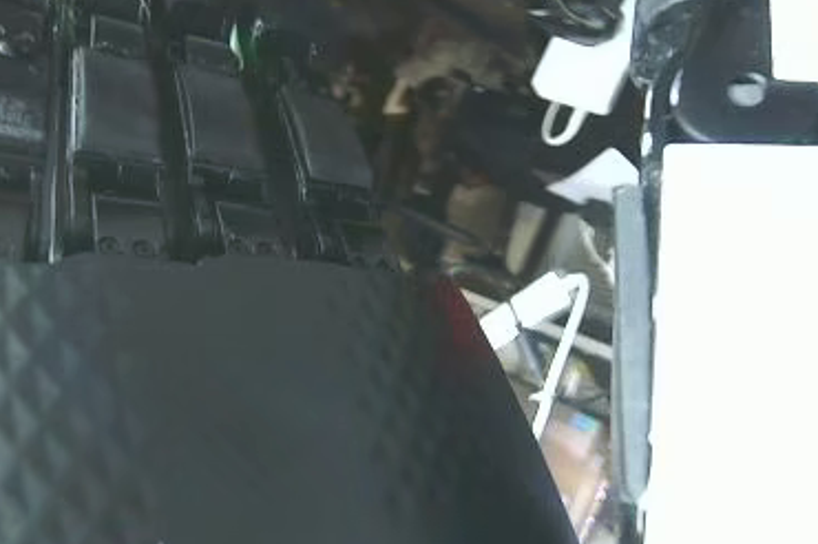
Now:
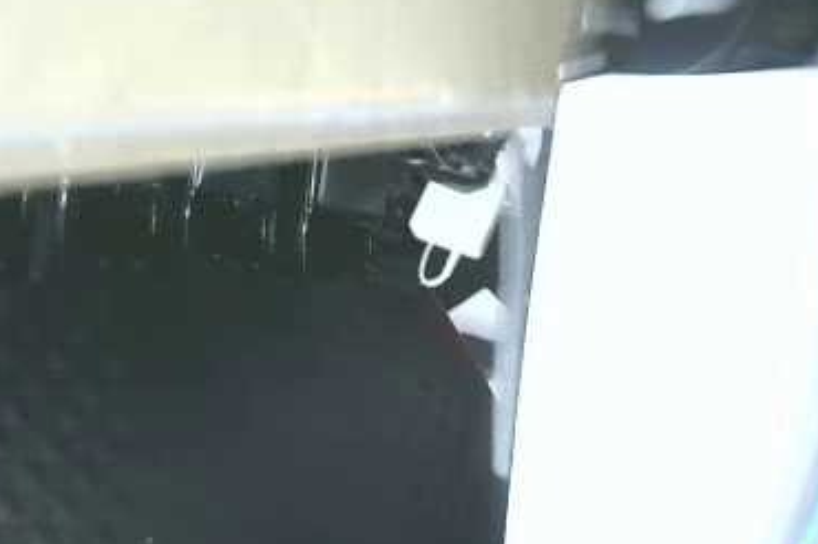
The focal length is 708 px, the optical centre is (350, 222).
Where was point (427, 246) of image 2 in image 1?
[552, 104]
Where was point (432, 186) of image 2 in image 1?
[556, 42]
